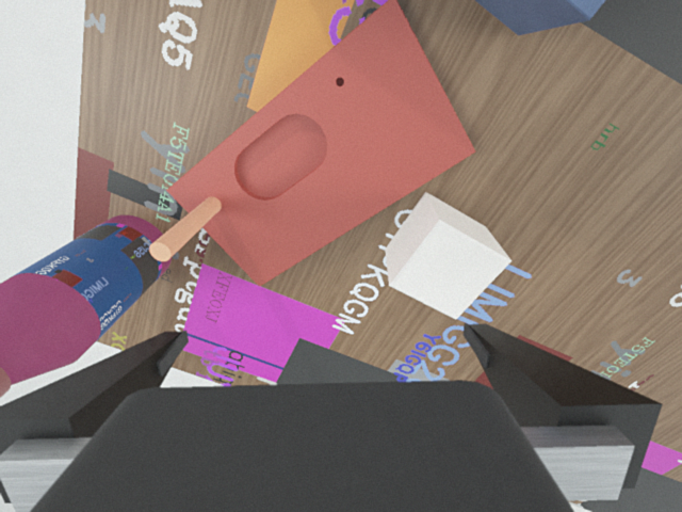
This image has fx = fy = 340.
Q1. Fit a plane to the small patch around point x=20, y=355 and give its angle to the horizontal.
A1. 62 deg.

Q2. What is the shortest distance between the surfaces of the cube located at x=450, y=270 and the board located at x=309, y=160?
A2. 0.8 cm.

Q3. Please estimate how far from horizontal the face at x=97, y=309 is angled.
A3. 89 deg.

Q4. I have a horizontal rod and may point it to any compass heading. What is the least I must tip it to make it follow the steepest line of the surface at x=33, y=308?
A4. 62 deg.

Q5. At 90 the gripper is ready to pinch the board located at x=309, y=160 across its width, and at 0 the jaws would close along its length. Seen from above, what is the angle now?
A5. 34 deg.

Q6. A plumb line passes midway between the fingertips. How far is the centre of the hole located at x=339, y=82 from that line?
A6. 7.5 cm.

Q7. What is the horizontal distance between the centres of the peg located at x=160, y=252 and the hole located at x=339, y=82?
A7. 11.5 cm.

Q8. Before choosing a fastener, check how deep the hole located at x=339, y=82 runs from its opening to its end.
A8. 0.6 cm.

